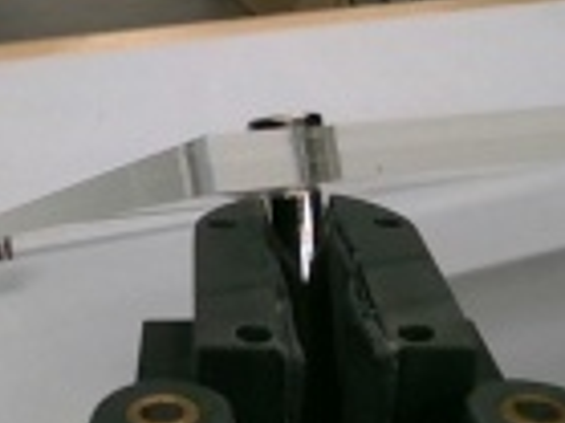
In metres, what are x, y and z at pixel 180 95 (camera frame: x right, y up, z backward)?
(-0.048, 0.054, -0.411)

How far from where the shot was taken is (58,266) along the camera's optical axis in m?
0.302

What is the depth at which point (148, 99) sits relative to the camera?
40.5cm

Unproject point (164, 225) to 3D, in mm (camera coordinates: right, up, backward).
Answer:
(-45, -5, -329)

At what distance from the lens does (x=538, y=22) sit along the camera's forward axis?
1.782 feet

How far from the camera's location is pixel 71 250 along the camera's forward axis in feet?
1.015

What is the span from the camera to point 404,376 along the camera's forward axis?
0.074 meters

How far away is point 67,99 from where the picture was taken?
39.6 cm

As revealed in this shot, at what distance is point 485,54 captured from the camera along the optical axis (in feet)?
1.618

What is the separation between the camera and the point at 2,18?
5.718ft

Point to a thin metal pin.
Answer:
(302,221)

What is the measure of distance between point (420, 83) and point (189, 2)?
154.7 centimetres
